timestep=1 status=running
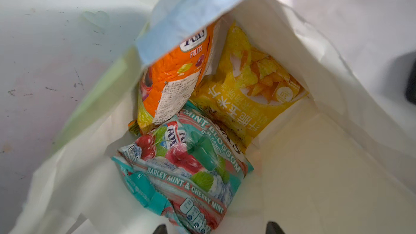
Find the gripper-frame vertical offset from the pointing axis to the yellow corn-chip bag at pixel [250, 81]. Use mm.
10 mm up.
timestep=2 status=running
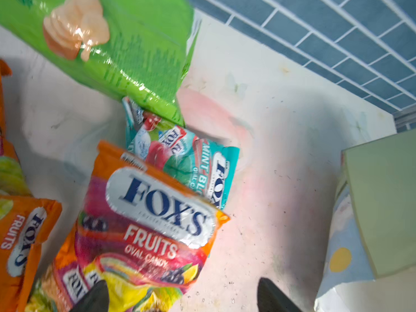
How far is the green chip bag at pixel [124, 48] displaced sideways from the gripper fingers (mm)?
48 mm to the left.
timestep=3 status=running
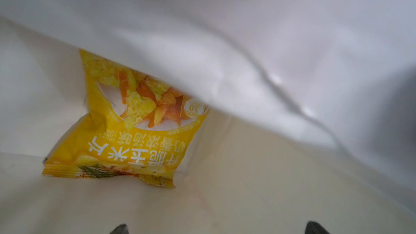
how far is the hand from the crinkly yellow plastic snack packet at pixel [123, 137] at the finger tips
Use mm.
190 mm.
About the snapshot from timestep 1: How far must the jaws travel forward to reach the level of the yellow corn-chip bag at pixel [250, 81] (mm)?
183 mm.
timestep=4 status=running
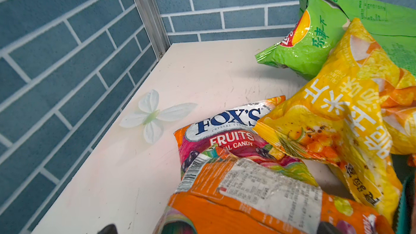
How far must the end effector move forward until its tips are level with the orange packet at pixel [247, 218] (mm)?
11 mm.
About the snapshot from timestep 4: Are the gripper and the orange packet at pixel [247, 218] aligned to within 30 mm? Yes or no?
Yes.
